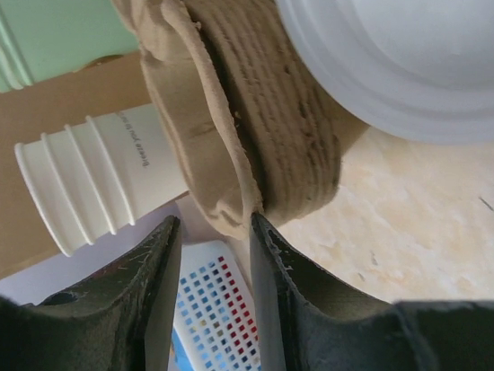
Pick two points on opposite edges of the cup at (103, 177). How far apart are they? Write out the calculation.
Real size ≈ 7.6 cm
Edges: (81, 124), (123, 225)
Size in pixels = sqrt((123 - 81)^2 + (225 - 124)^2) = 109 px
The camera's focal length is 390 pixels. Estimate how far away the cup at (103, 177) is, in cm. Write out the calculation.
Distance from the camera = focal length * real size / size in pixels = 390 * 7.6 / 109 = 27.2 cm
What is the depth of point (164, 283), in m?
0.100
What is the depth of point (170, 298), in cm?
11.2
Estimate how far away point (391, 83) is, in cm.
11.4
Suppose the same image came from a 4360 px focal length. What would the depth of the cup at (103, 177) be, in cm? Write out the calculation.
Distance from the camera = focal length * real size / size in pixels = 4360 * 7.6 / 109 = 304.0 cm
